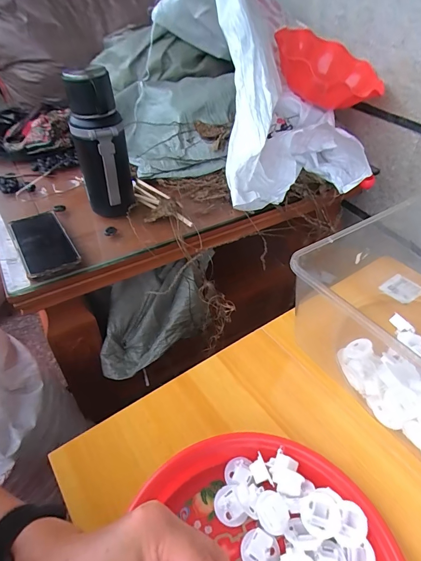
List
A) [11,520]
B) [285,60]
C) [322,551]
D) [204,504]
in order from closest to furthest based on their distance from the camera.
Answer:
[11,520]
[322,551]
[204,504]
[285,60]

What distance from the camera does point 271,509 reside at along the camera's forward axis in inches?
12.01

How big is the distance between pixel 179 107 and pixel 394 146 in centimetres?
48.6

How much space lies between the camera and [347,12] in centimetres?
78.9

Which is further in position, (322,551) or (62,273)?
(62,273)

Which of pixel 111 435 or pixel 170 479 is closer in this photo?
pixel 170 479

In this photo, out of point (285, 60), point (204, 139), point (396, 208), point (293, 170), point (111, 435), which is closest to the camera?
point (111, 435)

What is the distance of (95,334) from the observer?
65.6cm

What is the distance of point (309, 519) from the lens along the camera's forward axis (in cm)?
30.7

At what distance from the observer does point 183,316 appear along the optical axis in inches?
26.58

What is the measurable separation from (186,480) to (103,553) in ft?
0.483

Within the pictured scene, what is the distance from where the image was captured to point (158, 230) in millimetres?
619

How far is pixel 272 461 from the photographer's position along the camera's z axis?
0.343m

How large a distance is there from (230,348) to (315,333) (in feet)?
0.394

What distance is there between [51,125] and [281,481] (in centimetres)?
78.9

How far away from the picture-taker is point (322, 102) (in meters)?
0.698

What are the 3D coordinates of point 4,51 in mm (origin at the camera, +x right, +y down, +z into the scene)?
(-477, -531, 813)

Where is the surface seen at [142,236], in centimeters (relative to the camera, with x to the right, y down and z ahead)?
(-11.6, -7.5, 59.6)

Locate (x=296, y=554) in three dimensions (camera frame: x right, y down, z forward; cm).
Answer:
(7.1, 22.8, 29.1)

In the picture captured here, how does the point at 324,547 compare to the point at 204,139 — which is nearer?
the point at 324,547

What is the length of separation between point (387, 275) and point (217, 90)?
582 millimetres

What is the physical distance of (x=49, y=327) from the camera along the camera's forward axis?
0.614 m

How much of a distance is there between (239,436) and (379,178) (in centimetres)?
70.8
